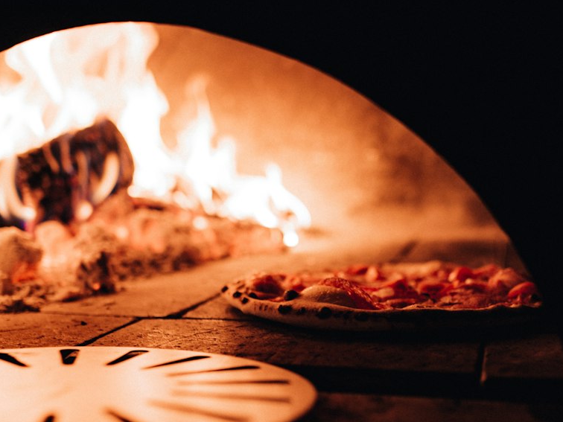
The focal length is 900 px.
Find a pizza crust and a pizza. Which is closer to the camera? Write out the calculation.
Pizza crust: at (366, 320), depth ~ 79.2 cm
Pizza: at (384, 295), depth ~ 87.1 cm
Compare the depths: 79.2 < 87.1
Answer: pizza crust
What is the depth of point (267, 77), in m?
1.72
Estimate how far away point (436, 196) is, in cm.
168.9
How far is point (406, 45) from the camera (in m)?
0.62
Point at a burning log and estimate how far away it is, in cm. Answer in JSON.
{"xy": [55, 179], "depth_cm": 121.5}
